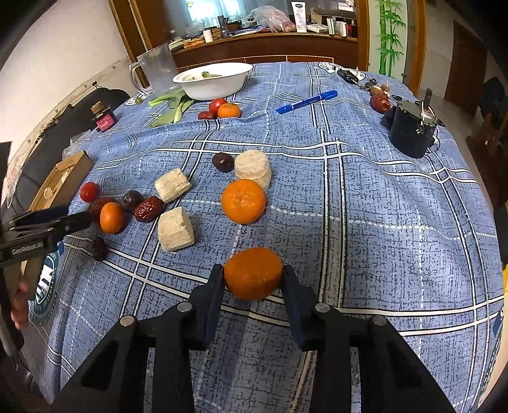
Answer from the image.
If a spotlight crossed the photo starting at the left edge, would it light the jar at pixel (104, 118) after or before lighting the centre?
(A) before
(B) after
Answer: (A)
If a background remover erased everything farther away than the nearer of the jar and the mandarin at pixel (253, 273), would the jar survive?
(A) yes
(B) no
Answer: (B)
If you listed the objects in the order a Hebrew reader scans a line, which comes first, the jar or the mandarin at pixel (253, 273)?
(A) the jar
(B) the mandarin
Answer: (B)
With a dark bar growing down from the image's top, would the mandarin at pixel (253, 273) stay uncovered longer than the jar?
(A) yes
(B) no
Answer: (A)
